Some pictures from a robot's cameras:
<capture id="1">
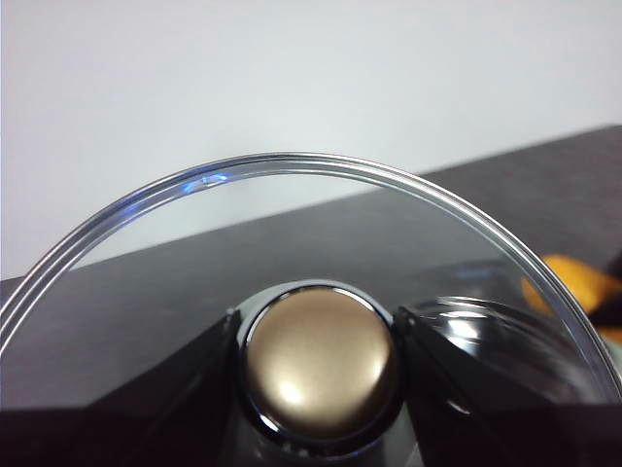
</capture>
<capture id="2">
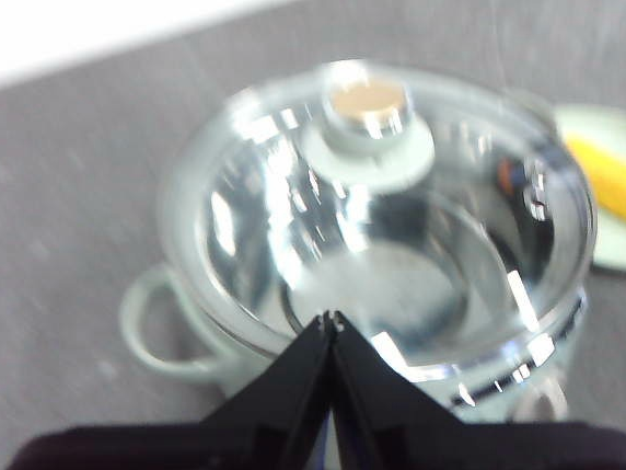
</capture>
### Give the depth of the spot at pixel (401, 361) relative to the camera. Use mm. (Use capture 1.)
113

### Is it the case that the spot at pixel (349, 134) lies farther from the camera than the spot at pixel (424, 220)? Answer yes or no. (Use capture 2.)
No.

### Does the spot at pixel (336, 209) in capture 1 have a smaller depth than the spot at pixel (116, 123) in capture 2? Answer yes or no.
No.

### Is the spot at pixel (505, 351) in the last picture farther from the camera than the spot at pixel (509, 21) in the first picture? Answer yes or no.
No.

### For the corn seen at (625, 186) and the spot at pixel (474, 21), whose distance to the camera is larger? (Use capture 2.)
spot at pixel (474, 21)

